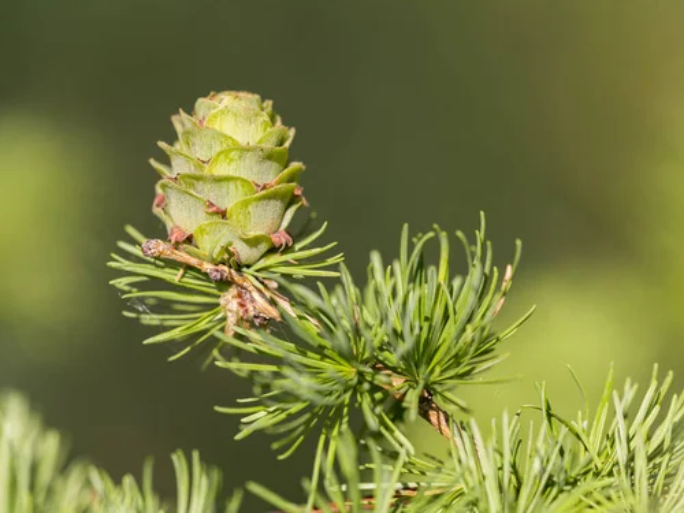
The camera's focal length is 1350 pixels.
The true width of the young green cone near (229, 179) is 0.02 meters.
